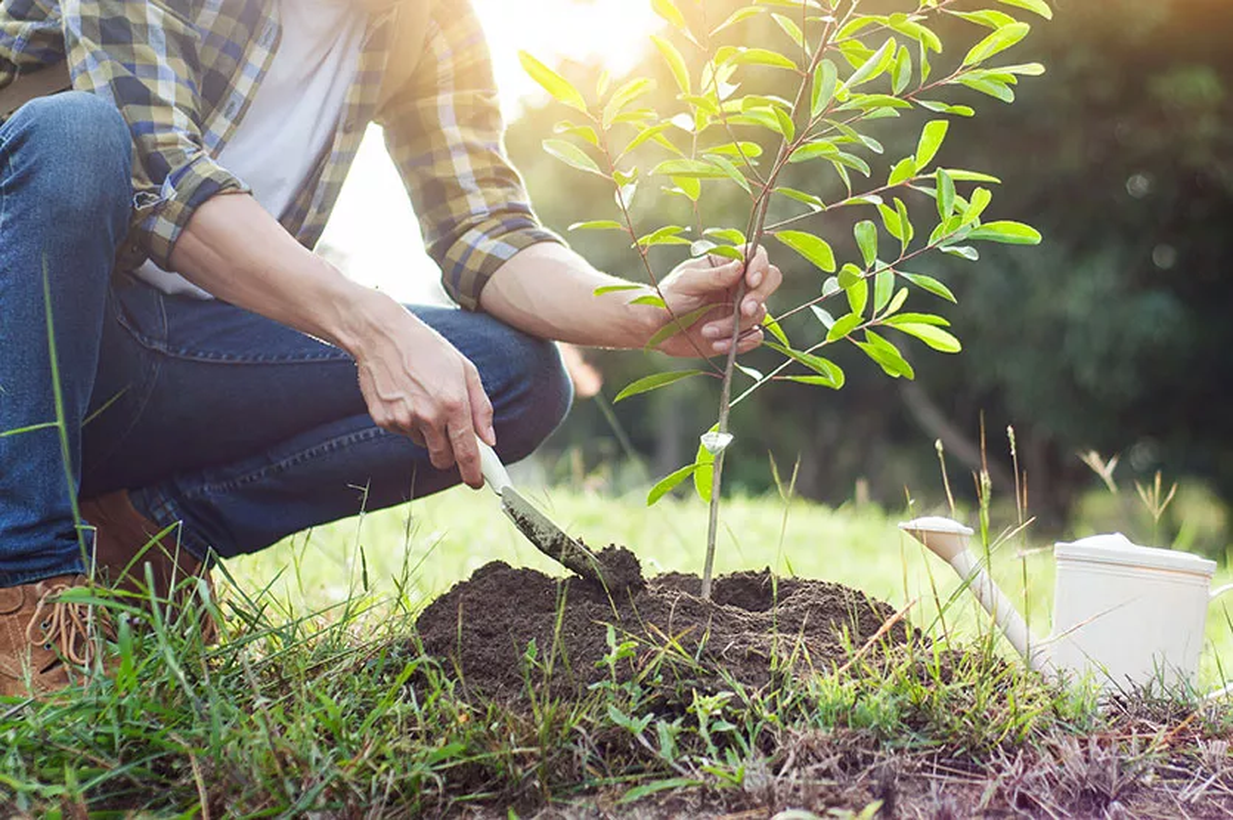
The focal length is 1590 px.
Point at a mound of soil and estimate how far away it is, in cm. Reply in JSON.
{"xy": [647, 627], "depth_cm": 150.1}
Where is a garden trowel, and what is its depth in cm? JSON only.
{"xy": [539, 523], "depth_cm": 154.7}
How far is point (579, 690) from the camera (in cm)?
141.5
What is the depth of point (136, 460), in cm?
190.9
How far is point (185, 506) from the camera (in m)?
1.949
